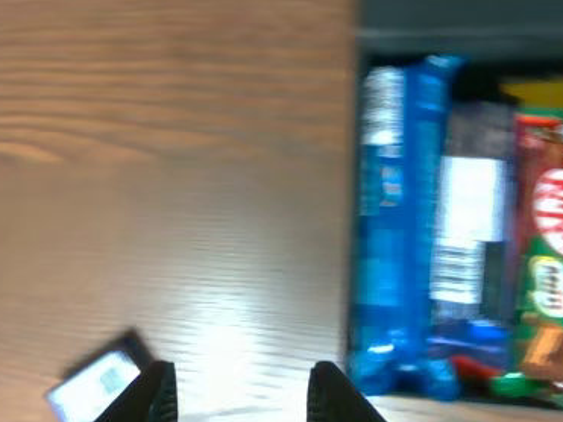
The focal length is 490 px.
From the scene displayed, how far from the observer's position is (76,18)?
0.339m

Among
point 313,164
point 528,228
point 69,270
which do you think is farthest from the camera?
point 69,270

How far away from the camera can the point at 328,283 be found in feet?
1.109

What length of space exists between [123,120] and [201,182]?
0.237ft

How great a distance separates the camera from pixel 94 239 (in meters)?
0.359

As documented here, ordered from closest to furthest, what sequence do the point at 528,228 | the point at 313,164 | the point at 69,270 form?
the point at 528,228
the point at 313,164
the point at 69,270

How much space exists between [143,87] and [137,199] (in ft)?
0.261

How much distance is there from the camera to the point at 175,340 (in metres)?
0.360

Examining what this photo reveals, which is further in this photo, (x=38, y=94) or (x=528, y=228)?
(x=38, y=94)

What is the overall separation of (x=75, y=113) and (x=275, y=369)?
0.235m

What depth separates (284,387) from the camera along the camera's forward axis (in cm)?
35.2

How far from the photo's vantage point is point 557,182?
243 mm

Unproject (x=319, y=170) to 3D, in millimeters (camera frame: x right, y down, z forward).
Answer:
(24, -27, 329)

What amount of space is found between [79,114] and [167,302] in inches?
5.99

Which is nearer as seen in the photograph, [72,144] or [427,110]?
[427,110]

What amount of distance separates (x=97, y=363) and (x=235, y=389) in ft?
0.335

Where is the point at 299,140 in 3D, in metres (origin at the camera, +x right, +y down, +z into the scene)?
(0.011, -0.047, 0.328)

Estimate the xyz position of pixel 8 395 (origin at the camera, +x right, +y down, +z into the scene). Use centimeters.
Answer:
(-22.7, 15.3, 38.8)

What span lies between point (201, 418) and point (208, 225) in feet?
0.482

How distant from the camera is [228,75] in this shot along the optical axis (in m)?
0.329

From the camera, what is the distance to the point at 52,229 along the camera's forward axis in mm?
363

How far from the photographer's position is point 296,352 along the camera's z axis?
1.140 ft

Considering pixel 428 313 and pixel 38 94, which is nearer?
pixel 428 313
